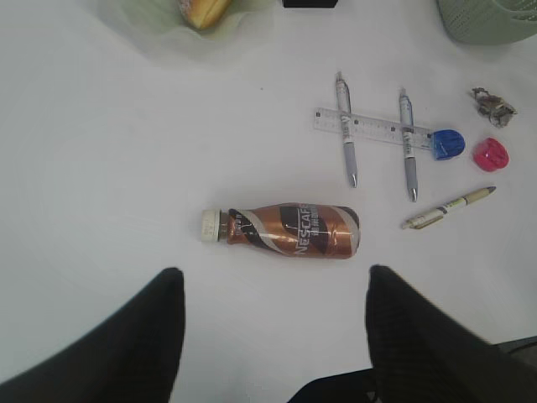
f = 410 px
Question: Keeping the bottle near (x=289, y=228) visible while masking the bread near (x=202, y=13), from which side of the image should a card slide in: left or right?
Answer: left

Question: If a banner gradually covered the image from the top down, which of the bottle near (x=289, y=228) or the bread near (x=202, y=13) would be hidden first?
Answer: the bread

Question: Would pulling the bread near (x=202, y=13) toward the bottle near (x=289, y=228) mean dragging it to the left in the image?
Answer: no

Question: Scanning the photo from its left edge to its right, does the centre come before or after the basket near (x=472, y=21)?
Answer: before

